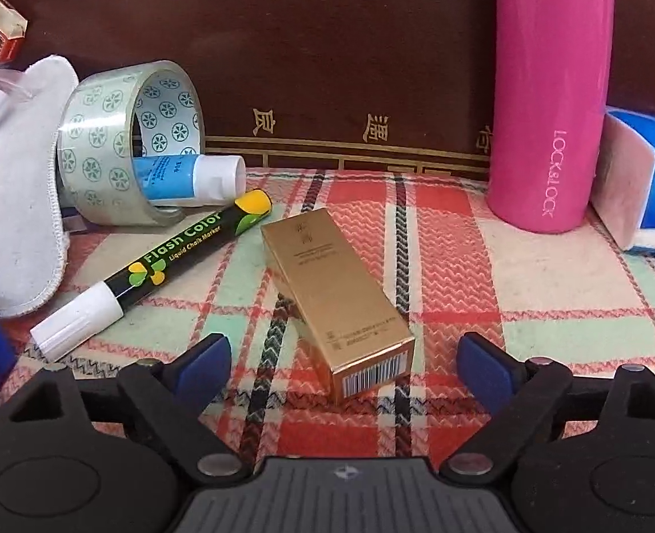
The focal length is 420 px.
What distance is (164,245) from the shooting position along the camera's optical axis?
18.6cm

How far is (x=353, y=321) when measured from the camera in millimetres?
142

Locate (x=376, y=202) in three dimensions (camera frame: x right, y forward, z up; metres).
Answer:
(0.027, 0.231, 0.035)

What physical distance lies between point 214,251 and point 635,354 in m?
0.200

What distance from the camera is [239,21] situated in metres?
0.234

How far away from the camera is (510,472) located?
2.27 inches

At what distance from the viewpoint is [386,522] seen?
48 mm

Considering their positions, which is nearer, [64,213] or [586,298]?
[586,298]

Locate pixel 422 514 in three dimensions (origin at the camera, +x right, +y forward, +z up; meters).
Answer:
(0.012, 0.049, -0.033)

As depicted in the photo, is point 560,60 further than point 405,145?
No

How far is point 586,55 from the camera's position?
15.8 centimetres

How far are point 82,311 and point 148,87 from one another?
136 millimetres

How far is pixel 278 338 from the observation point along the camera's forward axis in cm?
16.6

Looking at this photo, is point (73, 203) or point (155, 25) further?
point (155, 25)

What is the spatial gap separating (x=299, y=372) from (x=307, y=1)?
0.209 metres

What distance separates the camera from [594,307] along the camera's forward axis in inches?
6.50

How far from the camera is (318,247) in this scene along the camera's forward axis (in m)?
0.171

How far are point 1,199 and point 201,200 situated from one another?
0.376 ft

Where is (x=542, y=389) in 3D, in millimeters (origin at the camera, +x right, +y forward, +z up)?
(44, 78, -26)

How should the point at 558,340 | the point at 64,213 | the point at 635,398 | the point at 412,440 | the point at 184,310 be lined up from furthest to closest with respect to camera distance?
the point at 64,213, the point at 184,310, the point at 558,340, the point at 412,440, the point at 635,398

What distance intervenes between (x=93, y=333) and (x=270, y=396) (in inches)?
3.20

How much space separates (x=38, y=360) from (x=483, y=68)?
0.285 m

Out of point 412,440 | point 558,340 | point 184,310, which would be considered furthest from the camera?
point 184,310
